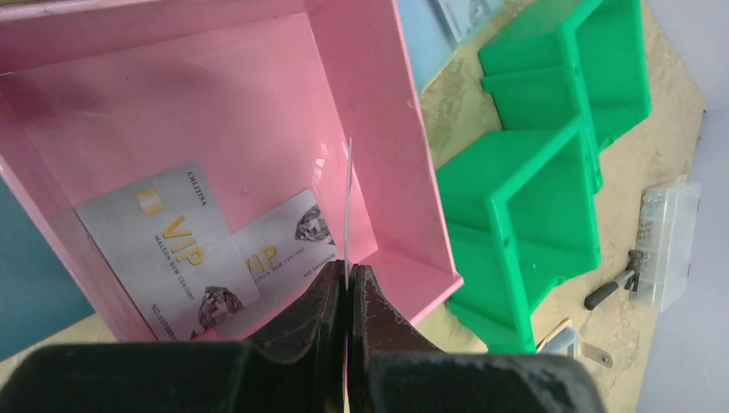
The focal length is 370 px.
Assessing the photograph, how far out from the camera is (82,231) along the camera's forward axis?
153 mm

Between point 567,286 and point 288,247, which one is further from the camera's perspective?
point 567,286

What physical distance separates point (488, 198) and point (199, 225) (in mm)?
160

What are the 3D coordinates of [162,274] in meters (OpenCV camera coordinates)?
(-0.102, 0.033, 0.183)

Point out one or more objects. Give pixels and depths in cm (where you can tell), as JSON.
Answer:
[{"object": "thin credit card", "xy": [348, 206]}, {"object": "pink bin", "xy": [377, 129], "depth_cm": 20.8}]

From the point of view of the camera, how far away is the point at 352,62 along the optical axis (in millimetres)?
199

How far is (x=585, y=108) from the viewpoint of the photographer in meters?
0.27

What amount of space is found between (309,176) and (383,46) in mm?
87

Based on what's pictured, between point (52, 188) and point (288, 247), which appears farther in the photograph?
point (288, 247)

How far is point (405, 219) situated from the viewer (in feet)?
0.74

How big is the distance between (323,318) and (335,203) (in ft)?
0.51

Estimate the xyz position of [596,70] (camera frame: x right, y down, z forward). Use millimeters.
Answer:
(216, -131, 349)

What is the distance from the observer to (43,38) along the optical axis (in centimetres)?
11.6

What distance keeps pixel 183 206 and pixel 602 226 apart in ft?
1.73

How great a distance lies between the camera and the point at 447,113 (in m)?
0.30

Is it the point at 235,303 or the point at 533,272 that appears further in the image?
the point at 533,272

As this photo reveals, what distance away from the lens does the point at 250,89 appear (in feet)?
0.64

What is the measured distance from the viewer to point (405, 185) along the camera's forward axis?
0.691 feet
